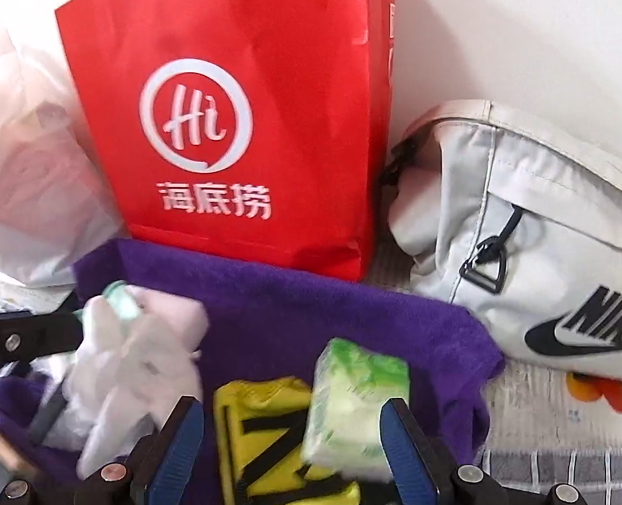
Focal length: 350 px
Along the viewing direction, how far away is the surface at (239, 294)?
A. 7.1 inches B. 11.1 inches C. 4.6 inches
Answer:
B. 11.1 inches
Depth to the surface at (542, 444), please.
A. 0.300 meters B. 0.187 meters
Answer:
B. 0.187 meters
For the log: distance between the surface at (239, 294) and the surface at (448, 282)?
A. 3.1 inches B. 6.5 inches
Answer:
B. 6.5 inches
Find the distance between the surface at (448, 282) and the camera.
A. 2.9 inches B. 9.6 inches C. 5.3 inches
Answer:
B. 9.6 inches
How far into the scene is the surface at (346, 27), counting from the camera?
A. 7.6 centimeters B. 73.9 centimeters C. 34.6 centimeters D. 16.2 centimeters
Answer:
D. 16.2 centimeters
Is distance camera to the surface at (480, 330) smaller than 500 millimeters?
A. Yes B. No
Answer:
A. Yes
